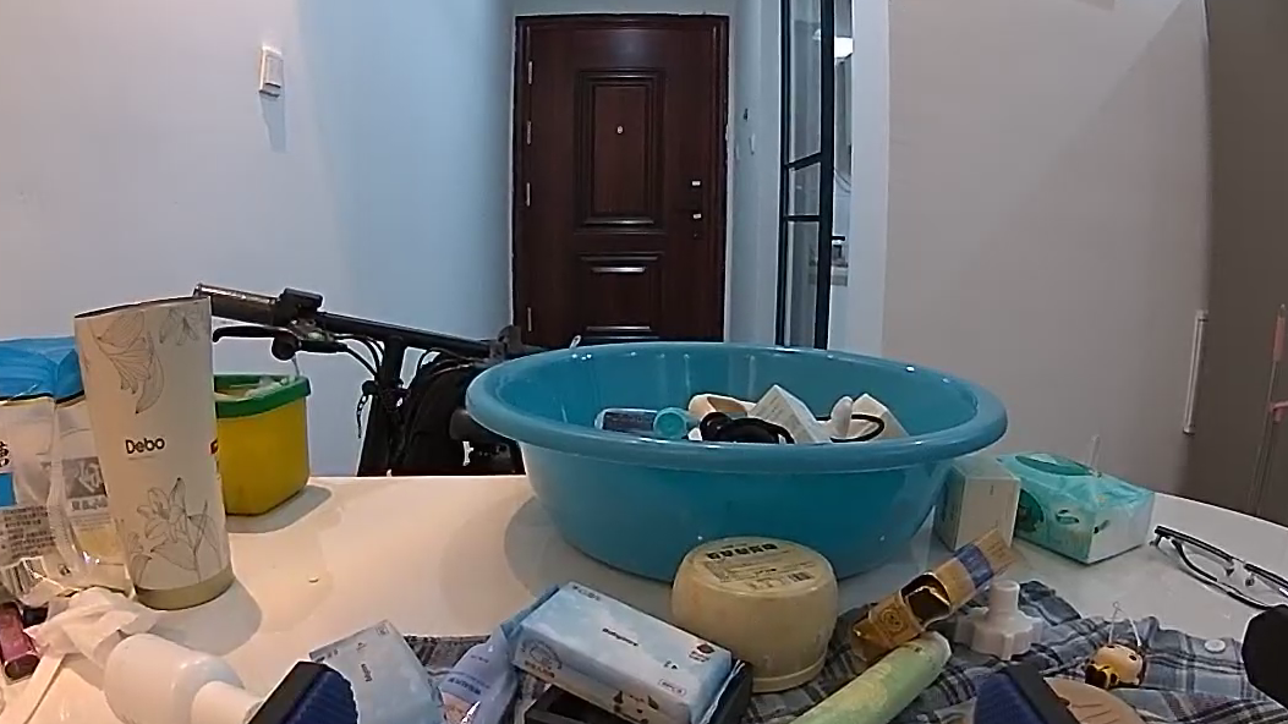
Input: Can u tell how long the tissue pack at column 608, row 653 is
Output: ~7.9 centimeters.
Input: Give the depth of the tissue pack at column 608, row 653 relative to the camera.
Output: ~27.0 centimeters.
